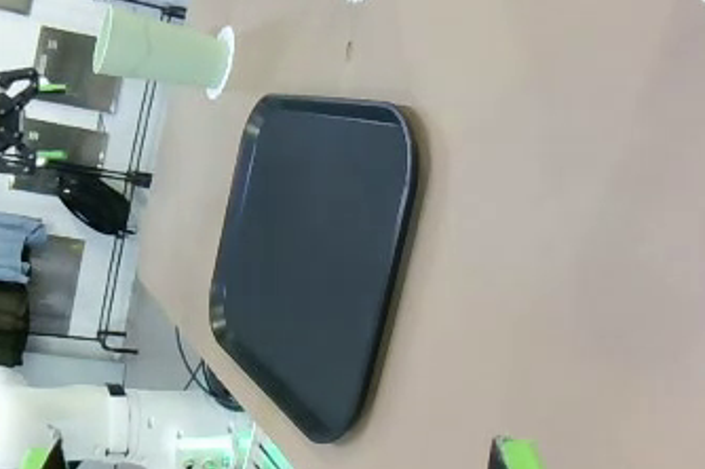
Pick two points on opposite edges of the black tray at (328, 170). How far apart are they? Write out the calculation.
Actual size ≈ 26.5 cm
Opposite edges: (278, 405), (343, 99)
Size in pixels = √((343 − 278)² + (405 − 99)²) = 313 px
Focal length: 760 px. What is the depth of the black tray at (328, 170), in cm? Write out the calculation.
Depth = focal length × actual size / size in pixels = 760 × 26.5 / 313 = 64.3 cm
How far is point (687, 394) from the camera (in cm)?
29.9
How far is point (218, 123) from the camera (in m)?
0.935
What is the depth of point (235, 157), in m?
0.868
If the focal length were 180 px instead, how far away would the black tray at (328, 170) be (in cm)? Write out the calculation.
Depth = focal length × actual size / size in pixels = 180 × 26.5 / 313 = 15.2 cm
